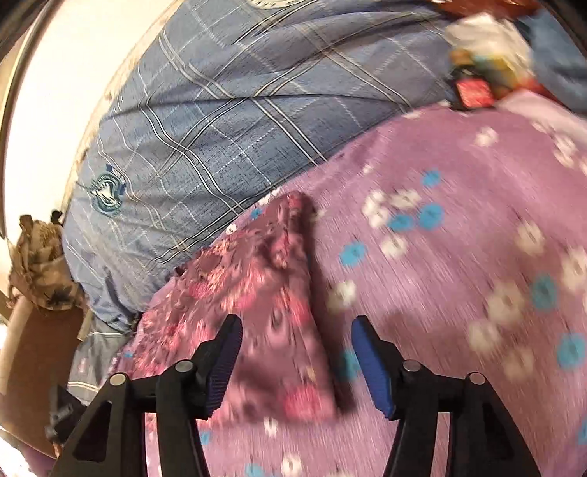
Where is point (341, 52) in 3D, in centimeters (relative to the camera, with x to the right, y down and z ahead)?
(6.3, -24.8, 24.3)

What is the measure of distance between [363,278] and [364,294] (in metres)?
0.01

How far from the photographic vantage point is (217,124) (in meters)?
0.32

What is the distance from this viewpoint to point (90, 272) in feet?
1.78

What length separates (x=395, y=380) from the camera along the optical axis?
0.07 metres

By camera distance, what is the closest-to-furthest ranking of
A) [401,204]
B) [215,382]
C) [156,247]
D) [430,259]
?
[215,382], [430,259], [401,204], [156,247]

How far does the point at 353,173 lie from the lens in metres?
0.27

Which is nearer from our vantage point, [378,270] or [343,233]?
[378,270]

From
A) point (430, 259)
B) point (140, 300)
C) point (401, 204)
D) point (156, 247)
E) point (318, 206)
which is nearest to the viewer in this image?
point (430, 259)

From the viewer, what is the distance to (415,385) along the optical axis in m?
0.06

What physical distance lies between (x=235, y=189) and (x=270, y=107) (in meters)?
0.14

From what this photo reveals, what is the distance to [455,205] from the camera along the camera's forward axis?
15.9cm

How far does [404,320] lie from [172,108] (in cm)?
41.6

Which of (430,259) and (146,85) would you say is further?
(146,85)

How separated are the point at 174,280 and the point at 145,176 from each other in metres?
0.22

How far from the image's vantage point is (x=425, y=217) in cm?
17.4

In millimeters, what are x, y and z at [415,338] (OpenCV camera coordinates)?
(78, 63, 129)

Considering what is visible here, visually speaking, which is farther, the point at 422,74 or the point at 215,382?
the point at 422,74

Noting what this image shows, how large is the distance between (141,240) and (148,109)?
0.28 meters

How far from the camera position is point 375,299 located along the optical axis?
166mm

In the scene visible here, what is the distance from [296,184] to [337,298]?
18.7 cm

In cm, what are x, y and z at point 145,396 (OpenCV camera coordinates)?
(-5.1, 5.4, 5.7)

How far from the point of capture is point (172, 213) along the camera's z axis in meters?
0.40
